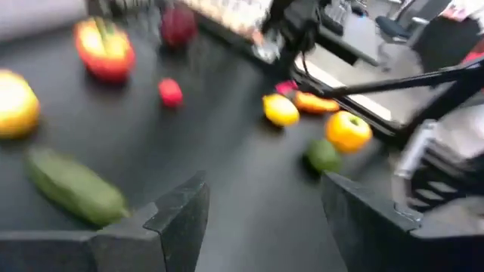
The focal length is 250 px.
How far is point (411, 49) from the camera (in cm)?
439.1
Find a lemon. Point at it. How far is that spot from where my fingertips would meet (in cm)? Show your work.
Where the fingertips would meet: at (266, 181), depth: about 11.0 cm
Lemon: at (281, 112), depth: about 48.2 cm
Forward = object depth - fingertip depth = 48.2 - 11.0 = 37.2 cm
Right of the fingertips: about 6.3 cm
Down from the fingertips: about -7.0 cm
Distance = sqrt(forward^2 + right^2 + down^2) = sqrt(37.2^2 + 6.3^2 + (-7.0)^2) = 38.4 cm
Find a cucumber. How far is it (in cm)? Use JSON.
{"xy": [64, 180], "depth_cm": 25.6}
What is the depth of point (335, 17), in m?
0.913
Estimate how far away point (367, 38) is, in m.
1.051
